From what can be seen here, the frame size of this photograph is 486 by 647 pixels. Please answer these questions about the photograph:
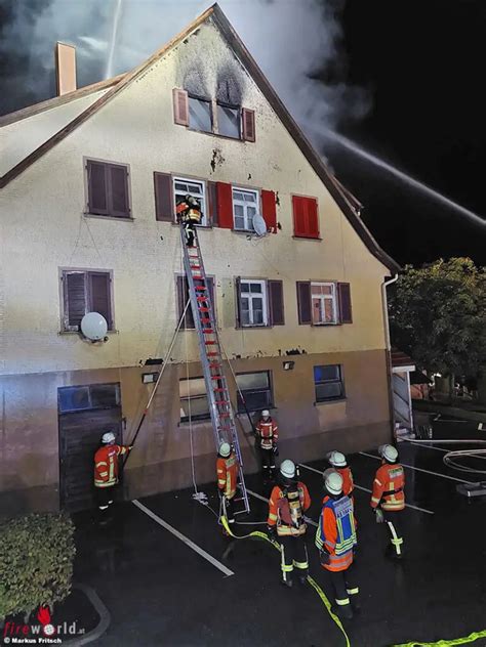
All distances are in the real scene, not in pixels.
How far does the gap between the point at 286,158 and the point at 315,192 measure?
1.34 m

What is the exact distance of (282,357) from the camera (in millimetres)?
12789

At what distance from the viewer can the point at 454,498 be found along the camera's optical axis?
9805mm

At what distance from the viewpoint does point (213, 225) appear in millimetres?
11945

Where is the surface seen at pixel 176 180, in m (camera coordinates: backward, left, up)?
(-11.61, 1.65, 3.57)

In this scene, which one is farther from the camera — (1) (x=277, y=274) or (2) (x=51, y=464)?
(1) (x=277, y=274)

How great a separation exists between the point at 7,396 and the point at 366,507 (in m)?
7.46

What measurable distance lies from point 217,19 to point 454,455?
13621 millimetres

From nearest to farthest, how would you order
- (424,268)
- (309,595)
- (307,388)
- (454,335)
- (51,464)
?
1. (309,595)
2. (51,464)
3. (307,388)
4. (454,335)
5. (424,268)

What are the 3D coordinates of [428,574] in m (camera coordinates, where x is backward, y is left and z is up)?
(-6.55, -2.61, -3.55)

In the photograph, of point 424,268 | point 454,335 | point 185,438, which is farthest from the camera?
point 424,268

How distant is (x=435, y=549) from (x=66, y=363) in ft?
25.0

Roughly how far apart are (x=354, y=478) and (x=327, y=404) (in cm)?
245

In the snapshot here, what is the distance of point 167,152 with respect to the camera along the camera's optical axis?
1135 centimetres

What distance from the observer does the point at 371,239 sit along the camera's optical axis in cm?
1467

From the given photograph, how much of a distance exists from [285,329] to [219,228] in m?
3.29

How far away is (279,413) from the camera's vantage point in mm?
12594

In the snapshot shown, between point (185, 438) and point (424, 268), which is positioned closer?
point (185, 438)

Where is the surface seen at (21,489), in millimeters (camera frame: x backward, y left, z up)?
(-8961, 4281, -3213)

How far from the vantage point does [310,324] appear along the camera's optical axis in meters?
13.4

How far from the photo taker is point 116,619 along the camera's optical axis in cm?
569

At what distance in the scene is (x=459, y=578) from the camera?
641cm

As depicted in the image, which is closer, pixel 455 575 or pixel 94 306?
pixel 455 575
